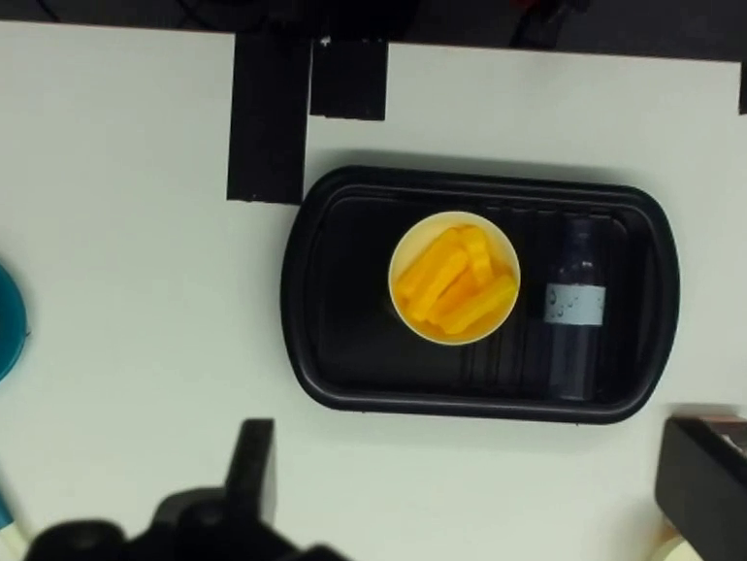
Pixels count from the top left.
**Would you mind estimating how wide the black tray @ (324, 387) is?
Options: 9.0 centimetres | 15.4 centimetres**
15.4 centimetres

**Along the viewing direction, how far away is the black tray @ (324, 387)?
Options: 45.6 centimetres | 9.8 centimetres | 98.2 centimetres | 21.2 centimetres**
45.6 centimetres

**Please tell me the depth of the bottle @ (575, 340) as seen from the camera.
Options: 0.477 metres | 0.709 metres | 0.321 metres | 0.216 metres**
0.477 metres

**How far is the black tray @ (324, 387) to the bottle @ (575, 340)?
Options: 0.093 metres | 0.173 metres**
0.173 metres

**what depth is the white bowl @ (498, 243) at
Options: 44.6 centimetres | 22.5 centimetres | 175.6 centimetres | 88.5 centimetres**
44.6 centimetres

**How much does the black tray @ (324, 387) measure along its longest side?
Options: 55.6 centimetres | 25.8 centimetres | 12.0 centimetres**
25.8 centimetres

